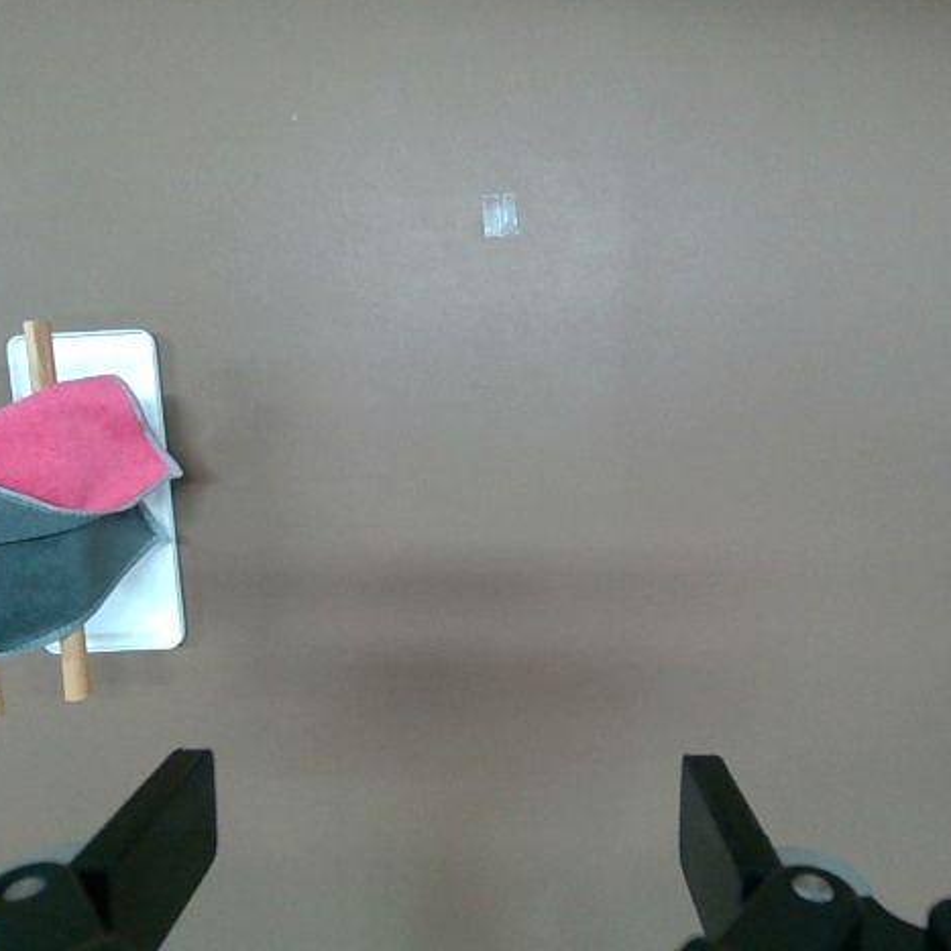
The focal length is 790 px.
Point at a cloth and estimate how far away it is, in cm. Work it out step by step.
Position in the image: (35, 491)
Opposite edges: (8, 406), (79, 625)
Span in pixels = √((79 − 8)² + (625 − 406)²) = 230 px
True span ≈ 14.1 cm
Distance from the camera = focal length × true span / span in pixels = 790 × 14.1 / 230 = 48.4 cm
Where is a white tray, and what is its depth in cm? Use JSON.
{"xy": [139, 616], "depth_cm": 59.4}
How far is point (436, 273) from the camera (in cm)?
57.0
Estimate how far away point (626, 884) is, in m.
0.627
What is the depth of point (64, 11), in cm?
54.7
